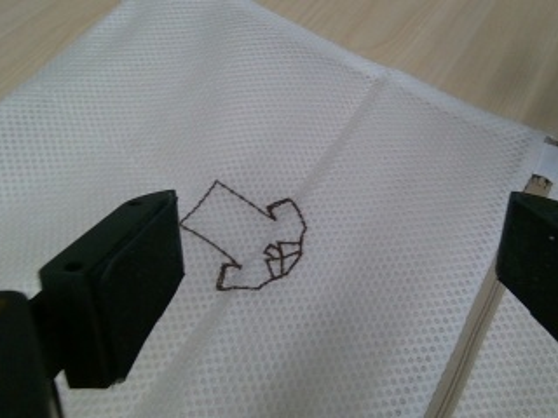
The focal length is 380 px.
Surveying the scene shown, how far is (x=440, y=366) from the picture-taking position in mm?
169

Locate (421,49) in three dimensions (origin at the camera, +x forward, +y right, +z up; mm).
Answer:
(263, 102, 115)

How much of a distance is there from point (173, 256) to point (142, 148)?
16.3 centimetres

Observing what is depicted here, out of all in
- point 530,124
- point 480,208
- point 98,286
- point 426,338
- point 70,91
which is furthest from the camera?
point 70,91

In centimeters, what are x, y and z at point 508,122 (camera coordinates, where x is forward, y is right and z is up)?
(22.9, 14.7, 5.5)

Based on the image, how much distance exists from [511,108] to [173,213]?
0.775ft

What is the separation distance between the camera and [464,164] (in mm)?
216

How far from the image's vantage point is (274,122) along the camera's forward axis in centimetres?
23.7

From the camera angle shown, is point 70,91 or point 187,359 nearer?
point 187,359

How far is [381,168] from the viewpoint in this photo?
0.22m

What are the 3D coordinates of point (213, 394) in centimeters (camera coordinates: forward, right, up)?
(17.2, -2.9, -8.3)

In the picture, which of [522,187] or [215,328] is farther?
[522,187]

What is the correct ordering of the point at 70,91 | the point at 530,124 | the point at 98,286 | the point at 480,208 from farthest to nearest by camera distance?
1. the point at 70,91
2. the point at 530,124
3. the point at 480,208
4. the point at 98,286

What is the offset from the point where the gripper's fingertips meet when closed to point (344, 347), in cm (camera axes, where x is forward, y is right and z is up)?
(6.5, 1.1, -6.3)

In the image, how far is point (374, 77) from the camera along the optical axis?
0.811 feet

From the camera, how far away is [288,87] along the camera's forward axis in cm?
25.2

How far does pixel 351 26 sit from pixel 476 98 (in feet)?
0.35

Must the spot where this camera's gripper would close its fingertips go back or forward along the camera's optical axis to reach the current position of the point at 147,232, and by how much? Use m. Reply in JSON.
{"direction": "back", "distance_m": 0.026}

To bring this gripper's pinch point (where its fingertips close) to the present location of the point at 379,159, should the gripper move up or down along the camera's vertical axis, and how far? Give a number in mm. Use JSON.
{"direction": "up", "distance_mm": 31}

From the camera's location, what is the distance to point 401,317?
0.590ft

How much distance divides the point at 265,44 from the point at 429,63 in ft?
0.38

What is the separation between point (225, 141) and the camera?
0.23 meters

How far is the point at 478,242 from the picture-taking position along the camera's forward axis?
7.63 inches

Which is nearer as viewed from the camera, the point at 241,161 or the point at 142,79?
the point at 241,161

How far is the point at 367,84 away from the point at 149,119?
143mm

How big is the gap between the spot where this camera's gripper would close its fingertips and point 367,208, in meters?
0.10

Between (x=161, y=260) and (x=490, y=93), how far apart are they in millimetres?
245
